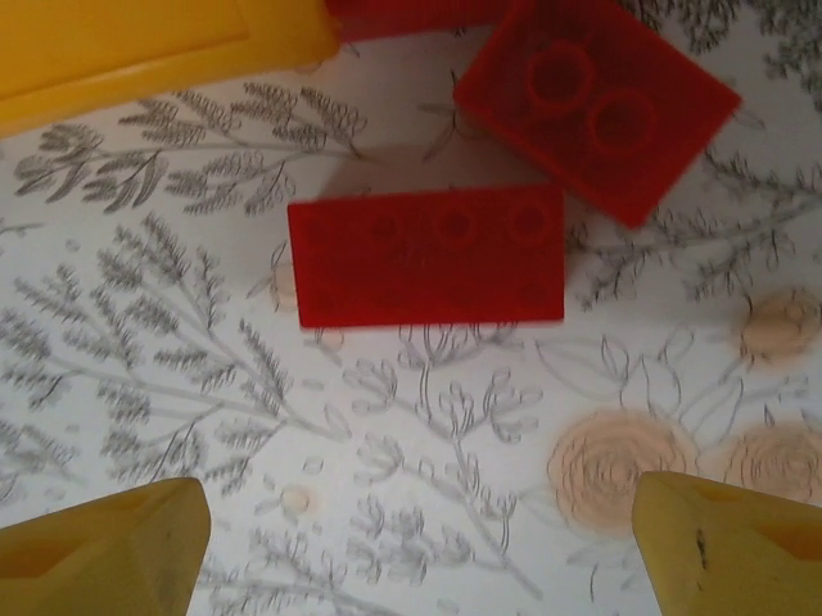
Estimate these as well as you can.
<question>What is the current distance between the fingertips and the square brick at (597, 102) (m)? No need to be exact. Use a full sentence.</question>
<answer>From the fingertips, the distance to the square brick at (597, 102) comes to 0.09 meters.</answer>
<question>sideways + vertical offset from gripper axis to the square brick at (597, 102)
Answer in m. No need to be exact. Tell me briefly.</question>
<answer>Move 0.04 meters to the right and 0.07 meters up.</answer>
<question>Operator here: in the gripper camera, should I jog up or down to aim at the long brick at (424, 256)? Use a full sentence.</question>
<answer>For the jaws to point directly at the long brick at (424, 256), the camera frame direction is up.</answer>
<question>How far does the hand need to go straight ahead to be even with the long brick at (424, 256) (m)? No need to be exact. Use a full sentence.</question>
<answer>Projected onto the approach axis, the distance from the fingertips to the long brick at (424, 256) comes to 0.04 meters.</answer>
